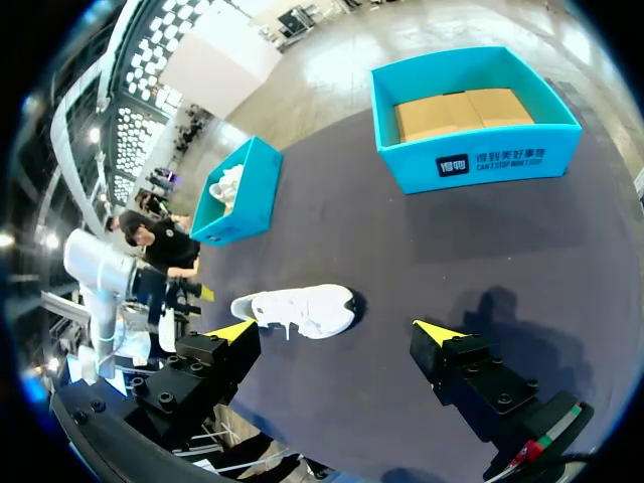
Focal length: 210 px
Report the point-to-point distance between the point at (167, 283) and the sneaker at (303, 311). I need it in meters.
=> 0.30 m
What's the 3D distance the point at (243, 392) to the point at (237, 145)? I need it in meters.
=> 3.87 m
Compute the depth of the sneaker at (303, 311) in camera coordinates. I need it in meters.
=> 0.38 m
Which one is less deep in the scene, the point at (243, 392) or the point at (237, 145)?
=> the point at (243, 392)
